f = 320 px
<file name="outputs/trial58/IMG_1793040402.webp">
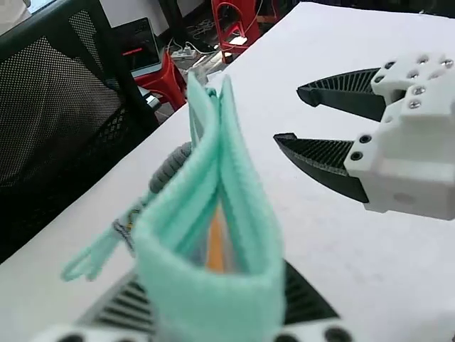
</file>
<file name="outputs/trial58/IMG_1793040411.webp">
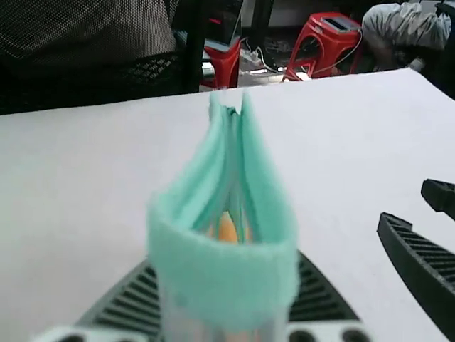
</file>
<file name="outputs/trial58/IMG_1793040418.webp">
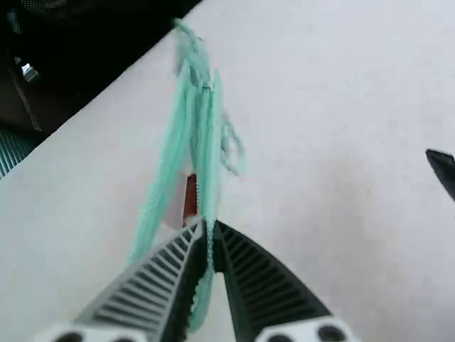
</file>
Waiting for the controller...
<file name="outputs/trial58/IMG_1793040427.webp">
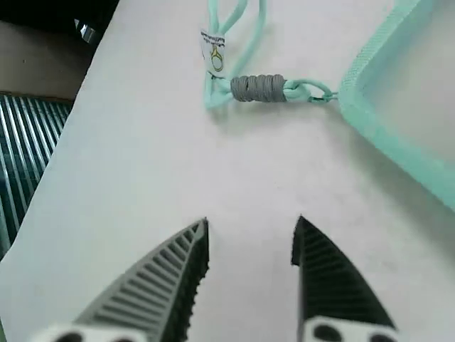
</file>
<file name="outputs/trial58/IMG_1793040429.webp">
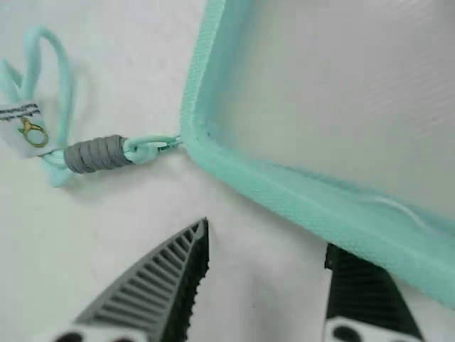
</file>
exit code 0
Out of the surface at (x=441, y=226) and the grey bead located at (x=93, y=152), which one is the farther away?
the grey bead located at (x=93, y=152)
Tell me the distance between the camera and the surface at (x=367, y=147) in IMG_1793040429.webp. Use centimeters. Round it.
12 centimeters
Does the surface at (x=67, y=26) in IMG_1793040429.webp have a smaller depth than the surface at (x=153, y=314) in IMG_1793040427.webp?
no
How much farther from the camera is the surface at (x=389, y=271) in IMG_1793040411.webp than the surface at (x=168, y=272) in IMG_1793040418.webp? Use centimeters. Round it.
18 centimeters
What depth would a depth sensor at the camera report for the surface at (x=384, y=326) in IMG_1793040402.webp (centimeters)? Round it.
29 centimeters
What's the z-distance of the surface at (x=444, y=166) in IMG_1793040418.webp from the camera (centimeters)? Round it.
16 centimeters
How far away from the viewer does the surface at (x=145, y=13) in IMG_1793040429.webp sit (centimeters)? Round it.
15 centimeters
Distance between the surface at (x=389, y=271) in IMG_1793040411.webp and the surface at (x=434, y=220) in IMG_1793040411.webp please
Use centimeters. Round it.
9 centimeters
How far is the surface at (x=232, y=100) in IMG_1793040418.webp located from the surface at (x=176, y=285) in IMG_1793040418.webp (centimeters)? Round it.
27 centimeters
